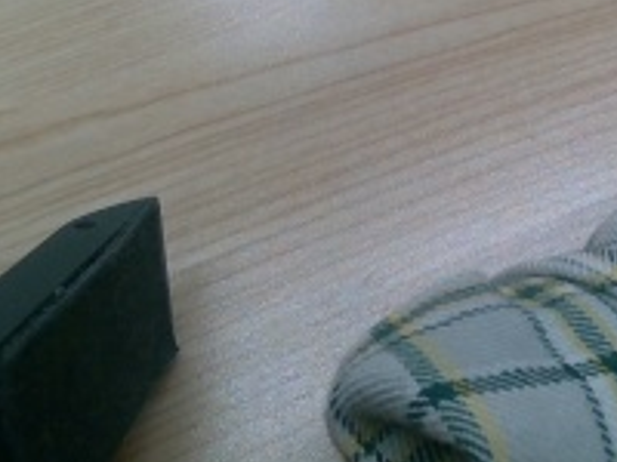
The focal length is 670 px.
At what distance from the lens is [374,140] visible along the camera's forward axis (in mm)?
116

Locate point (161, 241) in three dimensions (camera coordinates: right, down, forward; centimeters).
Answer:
(-1.8, 0.1, 9.0)

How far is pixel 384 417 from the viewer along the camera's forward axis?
69 millimetres

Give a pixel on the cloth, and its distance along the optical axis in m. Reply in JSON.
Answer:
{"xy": [550, 435], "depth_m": 0.062}

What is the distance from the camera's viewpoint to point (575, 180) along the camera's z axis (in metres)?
0.109

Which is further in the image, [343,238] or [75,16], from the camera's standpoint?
[75,16]

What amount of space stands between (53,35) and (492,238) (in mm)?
91

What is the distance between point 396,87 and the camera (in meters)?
0.121

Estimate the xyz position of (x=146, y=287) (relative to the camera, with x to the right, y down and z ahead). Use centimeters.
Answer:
(-1.9, 0.7, 8.6)

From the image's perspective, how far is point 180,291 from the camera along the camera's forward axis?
0.355 feet

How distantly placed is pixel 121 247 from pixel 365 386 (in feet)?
0.105

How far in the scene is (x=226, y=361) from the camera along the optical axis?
102 millimetres

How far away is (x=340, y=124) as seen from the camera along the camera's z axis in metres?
0.119

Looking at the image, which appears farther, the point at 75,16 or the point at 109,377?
the point at 75,16

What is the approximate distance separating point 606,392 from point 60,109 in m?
0.103

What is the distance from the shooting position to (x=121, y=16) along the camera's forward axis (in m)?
0.134

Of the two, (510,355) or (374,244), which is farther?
(374,244)
